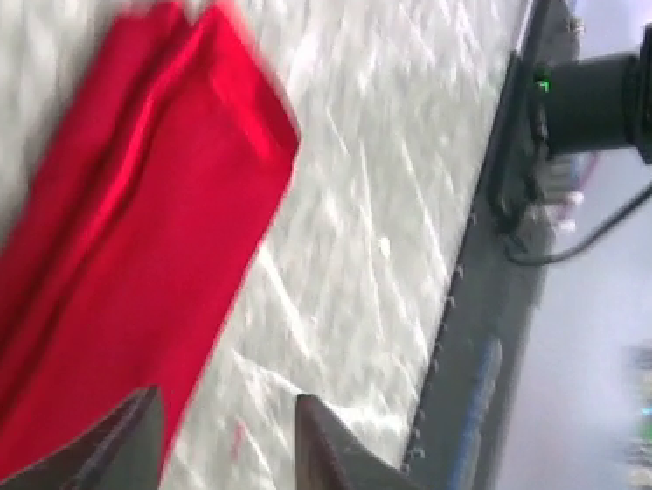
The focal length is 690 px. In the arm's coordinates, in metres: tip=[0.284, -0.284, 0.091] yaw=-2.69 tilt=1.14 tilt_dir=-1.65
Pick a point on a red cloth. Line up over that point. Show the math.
Red cloth: pixel (105, 298)
Where the gripper would land: (59, 391)
Offset right in the image ≈ 0.014 m
Offset up in the image ≈ 0.027 m
Image right, in the arm's axes = (cos(yaw), sin(yaw)) = (cos(-2.69), sin(-2.69)) = (-0.900, -0.436)
Image up, in the arm's axes = (-sin(yaw), cos(yaw)) = (0.436, -0.900)
Move = offset right × image right + offset up × image up = 0.014 × (-0.900, -0.436) + 0.027 × (0.436, -0.900) = (-0.001, -0.030) m
Target = tip + move = (0.284, -0.284) + (-0.001, -0.030) = (0.283, -0.314) m
Length of the move = √((-0.001)² + (-0.030)²) = 0.030 m
Lined up already (within 0.02 m)? 0.030 ≥ 0.02, so no
